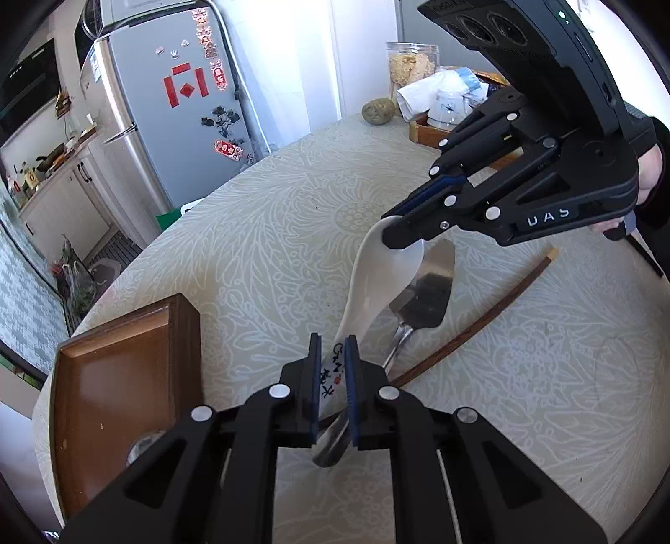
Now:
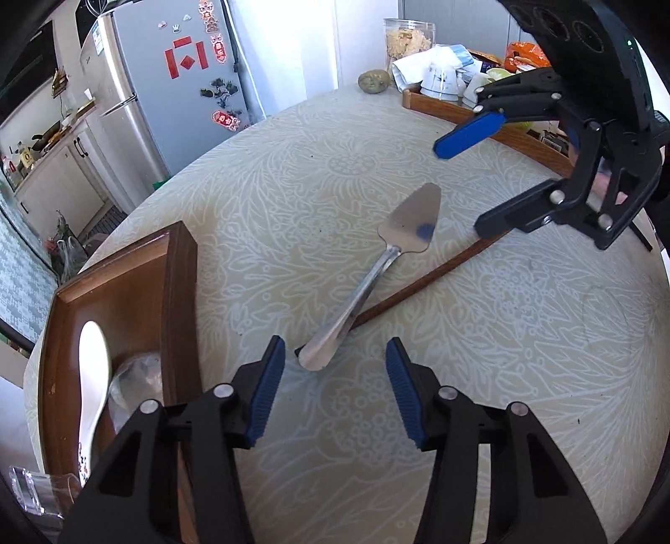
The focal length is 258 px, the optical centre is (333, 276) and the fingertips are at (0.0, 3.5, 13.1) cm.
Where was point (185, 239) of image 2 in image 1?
[186, 311]
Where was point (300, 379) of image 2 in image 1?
[313, 466]
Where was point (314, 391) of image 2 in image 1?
[326, 477]
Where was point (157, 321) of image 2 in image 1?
[164, 399]
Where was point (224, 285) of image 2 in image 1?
[230, 365]
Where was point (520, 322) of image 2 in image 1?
[532, 396]
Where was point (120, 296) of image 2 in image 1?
[125, 362]
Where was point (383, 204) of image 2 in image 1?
[395, 269]
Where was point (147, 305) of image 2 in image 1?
[153, 380]
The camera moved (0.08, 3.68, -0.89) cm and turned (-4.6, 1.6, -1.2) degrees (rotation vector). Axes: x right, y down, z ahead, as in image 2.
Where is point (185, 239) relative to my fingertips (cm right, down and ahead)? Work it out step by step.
Same point in image 1: (186, 311)
Lens distortion: too large to triangulate
Estimated depth ~ 16.0 cm
Right of the camera ~ -10.5 cm
Down from the camera ~ -2.6 cm
From the fingertips = (right, down, depth) - fingertips = (-10.5, -2.6, 16.0) - (0.0, 3.5, 13.1) = (-10.5, -6.1, 2.9) cm
Is that point where the fingertips would close? no
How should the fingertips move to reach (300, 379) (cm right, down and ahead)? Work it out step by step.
Same point in image 1: (313, 466)
Lens distortion: too large to triangulate
Estimated depth ~ 12.2 cm
Right of the camera ~ -1.6 cm
Down from the camera ~ 5.2 cm
From the fingertips = (right, down, depth) - fingertips = (-1.6, 5.2, 12.2) - (0.0, 3.5, 13.1) = (-1.6, 1.7, -0.9) cm
Is that point where the fingertips would close? maybe
